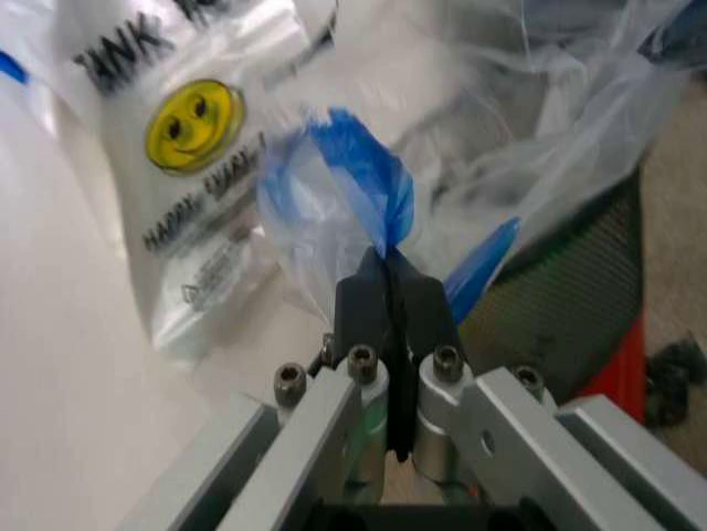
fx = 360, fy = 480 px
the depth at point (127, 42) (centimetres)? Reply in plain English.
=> Point (127, 42) lies at roughly 39 centimetres from the camera.
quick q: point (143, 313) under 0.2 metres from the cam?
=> nope
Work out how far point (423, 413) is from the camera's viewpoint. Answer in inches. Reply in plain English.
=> Relative to the camera, point (423, 413) sits at a depth of 4 inches.
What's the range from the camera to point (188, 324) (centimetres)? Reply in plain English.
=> The camera is separated from point (188, 324) by 42 centimetres.
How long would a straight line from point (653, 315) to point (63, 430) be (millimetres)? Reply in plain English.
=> Going straight from point (653, 315) to point (63, 430) covers 674 millimetres.
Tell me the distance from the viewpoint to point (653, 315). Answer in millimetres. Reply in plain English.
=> Relative to the camera, point (653, 315) sits at a depth of 422 millimetres.
